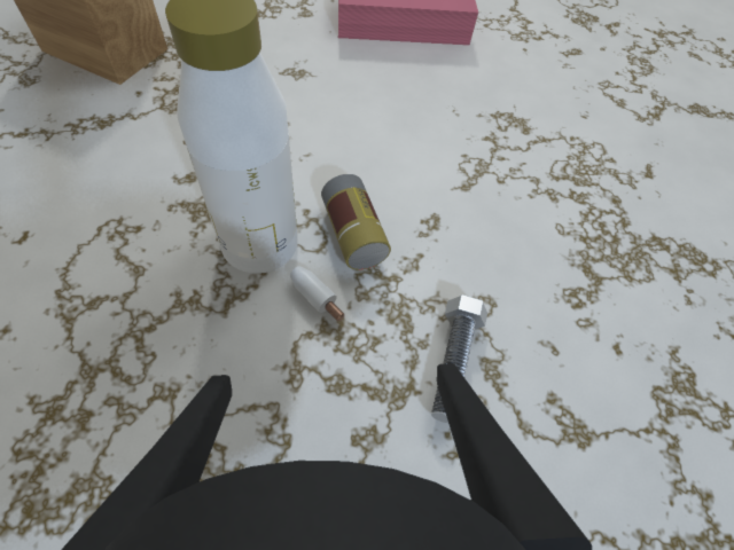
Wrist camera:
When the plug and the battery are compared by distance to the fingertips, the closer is the plug.
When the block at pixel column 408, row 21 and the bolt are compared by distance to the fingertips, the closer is the bolt.
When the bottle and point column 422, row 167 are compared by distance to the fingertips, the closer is the bottle.
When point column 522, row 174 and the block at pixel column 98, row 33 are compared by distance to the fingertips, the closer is point column 522, row 174.
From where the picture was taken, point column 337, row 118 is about 330 mm away.
